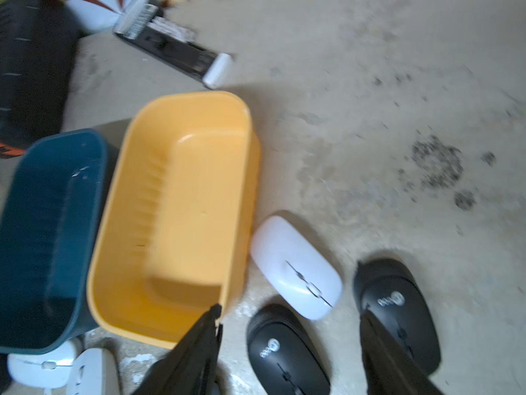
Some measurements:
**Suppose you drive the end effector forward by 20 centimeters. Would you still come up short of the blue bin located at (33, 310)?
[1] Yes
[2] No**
2

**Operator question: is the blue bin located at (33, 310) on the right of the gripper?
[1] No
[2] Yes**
1

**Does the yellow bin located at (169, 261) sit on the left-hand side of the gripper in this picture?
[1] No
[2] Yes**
2

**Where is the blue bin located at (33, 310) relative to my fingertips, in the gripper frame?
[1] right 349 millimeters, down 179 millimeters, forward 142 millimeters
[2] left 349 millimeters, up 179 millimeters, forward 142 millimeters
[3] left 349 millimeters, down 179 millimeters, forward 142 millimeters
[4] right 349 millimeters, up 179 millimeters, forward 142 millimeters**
3

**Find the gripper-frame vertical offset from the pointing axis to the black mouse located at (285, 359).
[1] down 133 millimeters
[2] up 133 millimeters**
1

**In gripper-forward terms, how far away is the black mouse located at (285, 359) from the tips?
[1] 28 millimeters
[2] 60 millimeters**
2

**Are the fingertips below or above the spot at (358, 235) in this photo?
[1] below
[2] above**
1

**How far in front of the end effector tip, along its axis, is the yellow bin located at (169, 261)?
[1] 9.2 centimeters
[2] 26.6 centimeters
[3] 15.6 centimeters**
3

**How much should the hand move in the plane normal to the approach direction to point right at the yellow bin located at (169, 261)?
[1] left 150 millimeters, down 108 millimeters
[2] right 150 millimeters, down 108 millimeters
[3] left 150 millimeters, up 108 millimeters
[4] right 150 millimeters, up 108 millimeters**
1

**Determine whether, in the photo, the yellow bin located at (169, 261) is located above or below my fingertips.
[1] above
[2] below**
1

